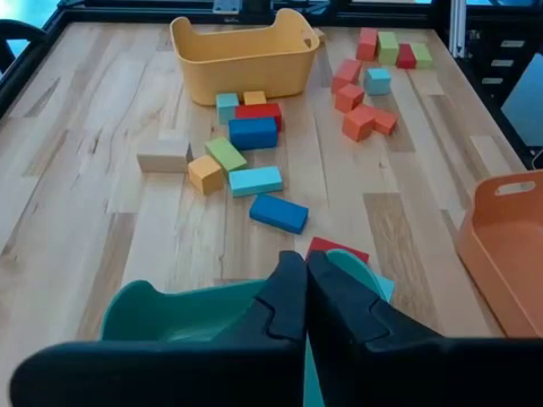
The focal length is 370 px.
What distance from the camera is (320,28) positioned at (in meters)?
0.714

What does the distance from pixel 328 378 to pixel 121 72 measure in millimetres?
624

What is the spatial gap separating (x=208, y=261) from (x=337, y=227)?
14.7 centimetres

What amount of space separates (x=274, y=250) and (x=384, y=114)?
26.6cm

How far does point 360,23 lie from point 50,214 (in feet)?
2.121

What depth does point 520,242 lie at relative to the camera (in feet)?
1.304

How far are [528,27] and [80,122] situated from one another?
32.85 inches

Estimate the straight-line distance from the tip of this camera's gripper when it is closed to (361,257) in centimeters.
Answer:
28.0

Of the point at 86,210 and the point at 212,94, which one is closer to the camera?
the point at 86,210

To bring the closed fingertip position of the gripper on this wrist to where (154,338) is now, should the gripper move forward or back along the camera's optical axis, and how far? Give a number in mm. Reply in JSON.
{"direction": "forward", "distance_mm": 199}

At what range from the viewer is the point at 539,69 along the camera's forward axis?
85.53 inches

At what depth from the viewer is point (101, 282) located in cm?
35.8

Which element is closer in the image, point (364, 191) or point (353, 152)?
point (364, 191)

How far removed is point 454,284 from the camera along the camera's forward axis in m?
0.373

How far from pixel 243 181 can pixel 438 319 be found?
24.9 centimetres

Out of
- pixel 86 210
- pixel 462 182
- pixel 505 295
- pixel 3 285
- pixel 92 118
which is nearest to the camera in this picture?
pixel 505 295

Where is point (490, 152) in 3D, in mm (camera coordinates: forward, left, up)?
(503, -300, 71)

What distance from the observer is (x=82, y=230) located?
39.6 centimetres

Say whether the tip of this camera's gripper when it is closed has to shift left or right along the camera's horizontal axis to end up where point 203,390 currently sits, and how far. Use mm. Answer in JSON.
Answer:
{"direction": "left", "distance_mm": 16}

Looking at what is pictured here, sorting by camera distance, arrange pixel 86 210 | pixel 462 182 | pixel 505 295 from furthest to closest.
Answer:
pixel 462 182 > pixel 86 210 > pixel 505 295

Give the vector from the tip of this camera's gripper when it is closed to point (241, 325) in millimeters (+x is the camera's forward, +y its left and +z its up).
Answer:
(-46, 14, -1)

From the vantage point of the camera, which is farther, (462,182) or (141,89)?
(141,89)

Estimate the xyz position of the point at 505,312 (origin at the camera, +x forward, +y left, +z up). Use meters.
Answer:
(0.324, -0.208, -0.097)

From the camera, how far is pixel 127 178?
44.7 cm

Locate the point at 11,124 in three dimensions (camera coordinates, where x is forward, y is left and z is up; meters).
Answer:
(0.500, 0.360, 0.109)

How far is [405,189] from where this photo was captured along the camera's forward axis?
453 millimetres

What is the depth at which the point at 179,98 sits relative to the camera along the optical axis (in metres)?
0.552
